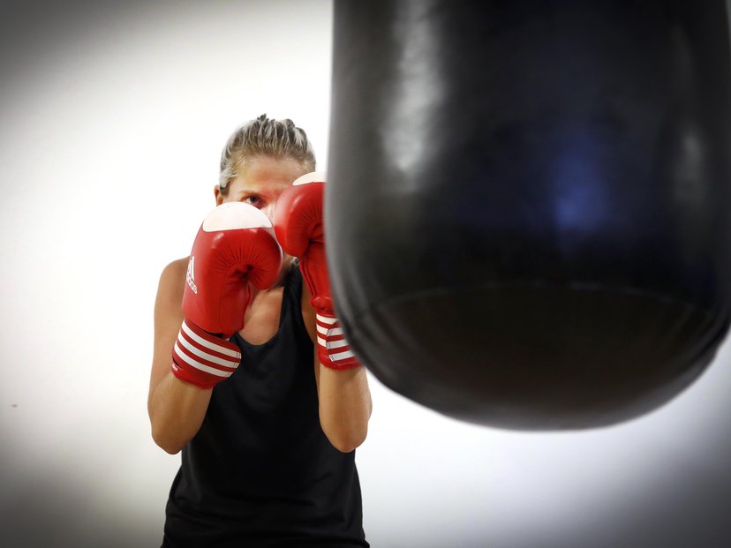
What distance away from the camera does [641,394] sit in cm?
65

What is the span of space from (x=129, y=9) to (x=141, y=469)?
1.59 meters

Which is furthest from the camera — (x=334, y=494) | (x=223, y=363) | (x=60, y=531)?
(x=60, y=531)

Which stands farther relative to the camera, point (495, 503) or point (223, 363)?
point (495, 503)

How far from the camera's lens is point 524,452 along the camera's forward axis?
241 cm

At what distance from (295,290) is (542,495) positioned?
1.28 meters

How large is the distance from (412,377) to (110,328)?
1.97 m

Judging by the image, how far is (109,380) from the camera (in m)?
2.39

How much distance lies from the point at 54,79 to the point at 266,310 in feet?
4.74

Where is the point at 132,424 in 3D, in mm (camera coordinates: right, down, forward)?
(-773, 502, 2375)

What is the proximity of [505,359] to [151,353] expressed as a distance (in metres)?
1.98

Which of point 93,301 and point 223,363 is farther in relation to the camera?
point 93,301

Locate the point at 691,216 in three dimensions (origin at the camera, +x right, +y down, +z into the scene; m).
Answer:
(0.27, -0.05, 0.60)

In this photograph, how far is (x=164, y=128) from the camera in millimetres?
2530

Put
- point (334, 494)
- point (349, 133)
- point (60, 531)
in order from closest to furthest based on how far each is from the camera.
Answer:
point (349, 133), point (334, 494), point (60, 531)

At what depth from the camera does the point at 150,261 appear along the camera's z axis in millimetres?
2449

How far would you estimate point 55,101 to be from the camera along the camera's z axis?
2499 mm

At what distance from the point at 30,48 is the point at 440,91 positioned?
2347 millimetres

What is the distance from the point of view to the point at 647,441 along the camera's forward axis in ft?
7.99

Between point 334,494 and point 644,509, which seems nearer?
point 334,494

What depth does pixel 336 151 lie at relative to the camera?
0.71m

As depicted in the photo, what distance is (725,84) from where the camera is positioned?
69cm

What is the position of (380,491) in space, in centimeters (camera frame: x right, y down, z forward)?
(5, 71, 234)
